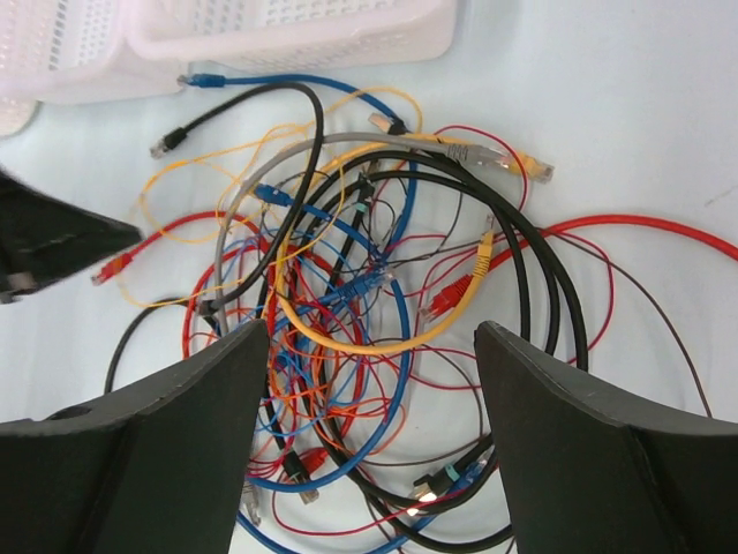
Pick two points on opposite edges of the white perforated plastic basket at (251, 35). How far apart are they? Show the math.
True size ≈ 23.8 cm
Edge pixels: (128, 36), (452, 36)
Size in the image = 452 - 128 = 324 px
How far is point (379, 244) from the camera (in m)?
0.346
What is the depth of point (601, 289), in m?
0.286
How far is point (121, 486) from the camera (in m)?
0.064
